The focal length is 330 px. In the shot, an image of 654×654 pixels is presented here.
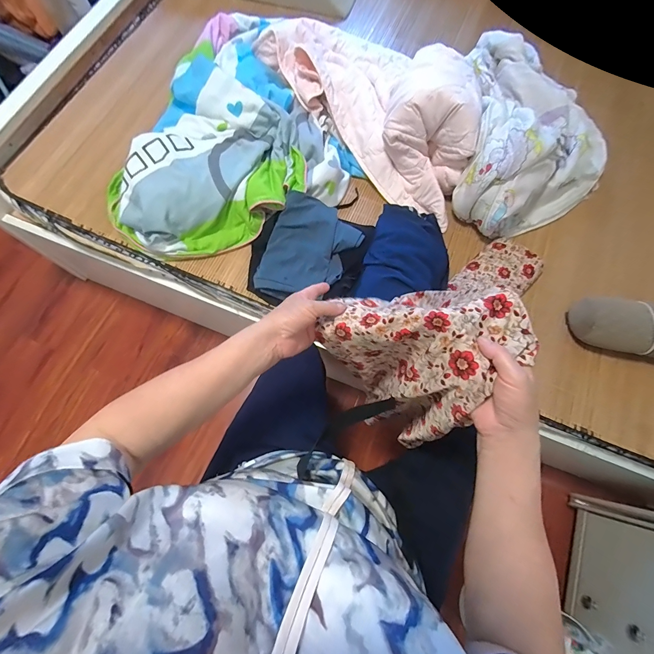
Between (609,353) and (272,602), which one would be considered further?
(609,353)

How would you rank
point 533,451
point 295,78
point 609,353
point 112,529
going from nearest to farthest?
point 112,529, point 533,451, point 609,353, point 295,78

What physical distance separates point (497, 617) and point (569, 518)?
3.120 feet

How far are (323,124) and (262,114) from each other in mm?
160

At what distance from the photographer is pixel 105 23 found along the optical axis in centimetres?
98.3

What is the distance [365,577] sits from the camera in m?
0.27

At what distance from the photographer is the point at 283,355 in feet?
1.40

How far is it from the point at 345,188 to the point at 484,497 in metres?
0.76

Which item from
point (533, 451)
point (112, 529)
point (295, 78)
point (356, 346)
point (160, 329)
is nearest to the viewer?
point (112, 529)

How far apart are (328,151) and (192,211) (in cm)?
35.9

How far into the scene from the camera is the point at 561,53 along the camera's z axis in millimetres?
1017

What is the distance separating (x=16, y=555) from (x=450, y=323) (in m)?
0.39

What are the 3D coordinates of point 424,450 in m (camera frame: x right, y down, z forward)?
(0.186, 0.235, 0.631)

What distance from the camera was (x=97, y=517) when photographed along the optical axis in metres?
0.24

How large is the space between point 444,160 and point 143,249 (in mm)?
759

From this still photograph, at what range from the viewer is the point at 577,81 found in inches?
39.99

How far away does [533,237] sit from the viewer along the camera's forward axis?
0.84 meters

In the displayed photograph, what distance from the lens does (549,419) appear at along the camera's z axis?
27.73 inches

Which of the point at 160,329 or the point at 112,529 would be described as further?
the point at 160,329

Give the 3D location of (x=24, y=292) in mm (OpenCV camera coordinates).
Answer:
(-1122, -127, 1230)

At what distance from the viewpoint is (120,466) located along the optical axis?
1.017 feet

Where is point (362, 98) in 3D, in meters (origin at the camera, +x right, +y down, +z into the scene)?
(0.089, -0.571, 0.827)

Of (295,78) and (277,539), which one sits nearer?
(277,539)
